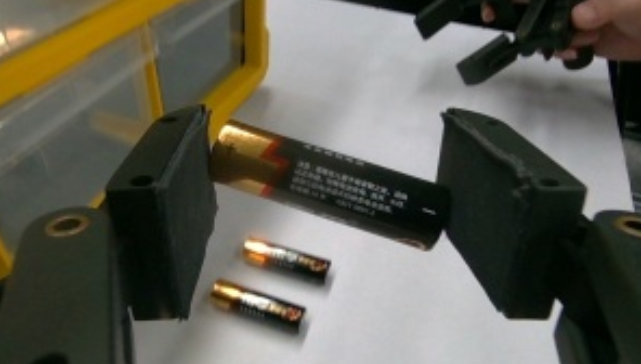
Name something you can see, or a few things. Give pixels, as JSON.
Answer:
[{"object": "battery", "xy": [328, 183]}]

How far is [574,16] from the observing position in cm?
34.1

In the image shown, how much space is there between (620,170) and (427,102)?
155mm

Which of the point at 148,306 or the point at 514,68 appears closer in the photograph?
the point at 148,306

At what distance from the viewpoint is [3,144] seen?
0.592ft

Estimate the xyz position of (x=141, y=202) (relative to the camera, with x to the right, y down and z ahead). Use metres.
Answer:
(-0.030, 0.003, 0.077)

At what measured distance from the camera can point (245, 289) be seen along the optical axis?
240 millimetres

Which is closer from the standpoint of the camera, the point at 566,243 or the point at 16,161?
the point at 566,243

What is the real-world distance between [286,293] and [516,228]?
18.7 centimetres

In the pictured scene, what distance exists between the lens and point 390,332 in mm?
243

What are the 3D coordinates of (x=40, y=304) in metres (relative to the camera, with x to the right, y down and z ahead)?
(-0.035, 0.015, 0.057)

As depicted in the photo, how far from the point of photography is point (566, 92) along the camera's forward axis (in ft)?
1.479

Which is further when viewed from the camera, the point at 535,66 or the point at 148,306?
the point at 535,66

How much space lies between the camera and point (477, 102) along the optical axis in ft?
1.384

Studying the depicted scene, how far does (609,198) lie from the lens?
0.338 m

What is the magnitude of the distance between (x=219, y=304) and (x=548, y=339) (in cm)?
17.2

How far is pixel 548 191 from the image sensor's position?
0.077 meters

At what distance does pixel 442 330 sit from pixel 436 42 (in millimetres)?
358
